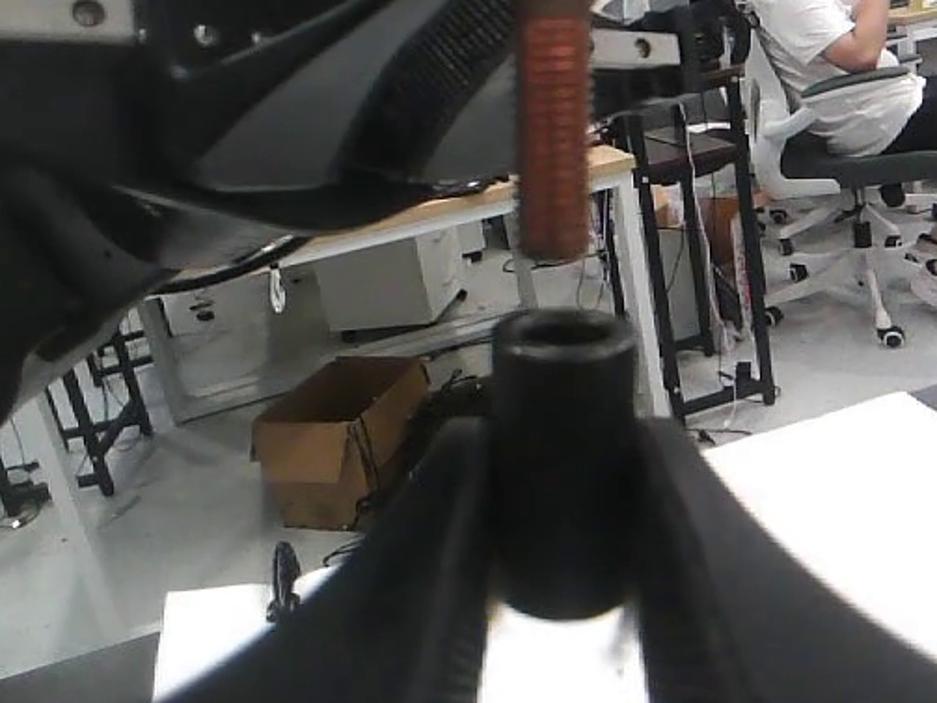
[request] Does the cardboard box seen at x=328, y=441 measure wider than 0.7 meters across? (yes/no)
[reply] No.
[request] What's the 3D distance the cardboard box seen at x=328, y=441 to the sleeve seen at x=805, y=21? Roughly is fine.
[reply] 1.5 meters.
